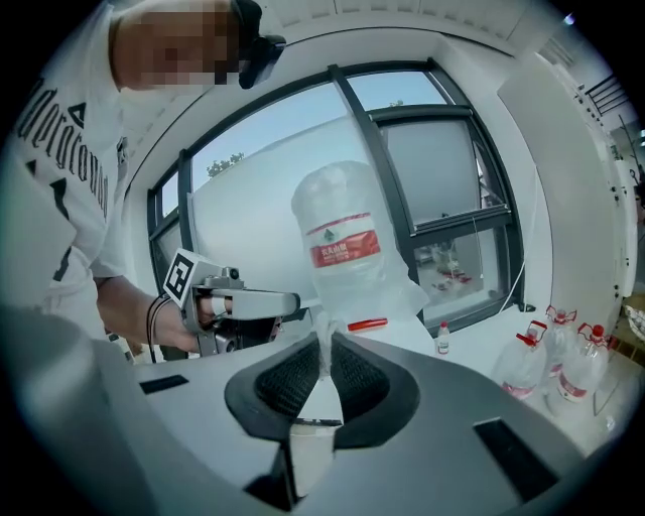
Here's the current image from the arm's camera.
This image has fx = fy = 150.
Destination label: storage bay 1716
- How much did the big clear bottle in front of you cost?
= I can't tell from the photo what the bottle cost.
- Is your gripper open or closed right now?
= My gripper looks closed, with its fingers brought together.
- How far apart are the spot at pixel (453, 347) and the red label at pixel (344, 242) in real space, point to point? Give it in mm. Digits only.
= 1011
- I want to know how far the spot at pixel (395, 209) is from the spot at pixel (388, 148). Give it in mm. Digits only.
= 451
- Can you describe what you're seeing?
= I see a large clear plastic bottle with a red and white label in front of a window, a person in a white shirt on the left holding a device with a black and white marker, and more bottles on the right.
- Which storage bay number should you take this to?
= It should go to storage bay 1716.
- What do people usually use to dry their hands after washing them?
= A towel
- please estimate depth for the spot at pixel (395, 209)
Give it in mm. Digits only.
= 805
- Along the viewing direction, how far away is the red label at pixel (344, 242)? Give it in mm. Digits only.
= 347
